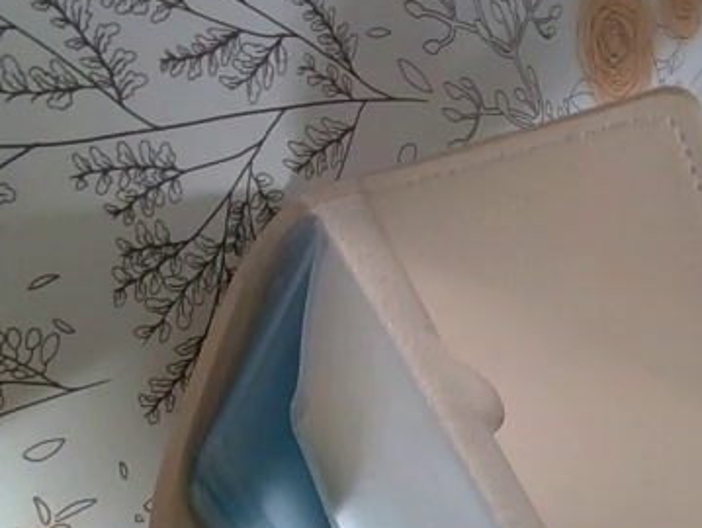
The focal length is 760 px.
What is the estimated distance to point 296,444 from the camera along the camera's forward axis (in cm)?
10.3

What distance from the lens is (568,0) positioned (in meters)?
0.203

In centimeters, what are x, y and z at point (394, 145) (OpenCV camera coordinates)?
(0.9, -2.6, 16.7)

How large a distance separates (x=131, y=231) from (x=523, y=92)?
0.109m

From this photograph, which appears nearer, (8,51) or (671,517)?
(8,51)

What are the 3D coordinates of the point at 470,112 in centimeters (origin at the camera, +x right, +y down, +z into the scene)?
(2.8, -3.6, 18.2)

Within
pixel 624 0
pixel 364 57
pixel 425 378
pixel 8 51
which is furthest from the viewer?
pixel 624 0

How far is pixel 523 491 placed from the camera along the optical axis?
156mm

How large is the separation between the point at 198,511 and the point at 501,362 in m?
0.068

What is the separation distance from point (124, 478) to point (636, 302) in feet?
0.301

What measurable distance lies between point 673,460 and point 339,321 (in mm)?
67

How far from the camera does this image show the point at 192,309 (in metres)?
0.139

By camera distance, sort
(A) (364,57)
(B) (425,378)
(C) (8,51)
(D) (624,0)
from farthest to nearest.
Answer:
(D) (624,0), (A) (364,57), (B) (425,378), (C) (8,51)

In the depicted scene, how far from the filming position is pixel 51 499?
124mm

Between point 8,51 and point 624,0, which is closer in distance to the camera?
point 8,51

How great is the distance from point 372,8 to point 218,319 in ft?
0.247

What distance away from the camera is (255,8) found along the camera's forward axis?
14.4 centimetres

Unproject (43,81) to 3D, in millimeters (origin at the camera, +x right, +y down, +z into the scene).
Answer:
(-48, -28, 121)

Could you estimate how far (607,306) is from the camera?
12.4cm

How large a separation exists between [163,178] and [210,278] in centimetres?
2.0

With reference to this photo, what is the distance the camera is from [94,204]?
0.127 metres

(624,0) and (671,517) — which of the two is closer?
(671,517)

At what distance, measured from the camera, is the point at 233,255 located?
143mm
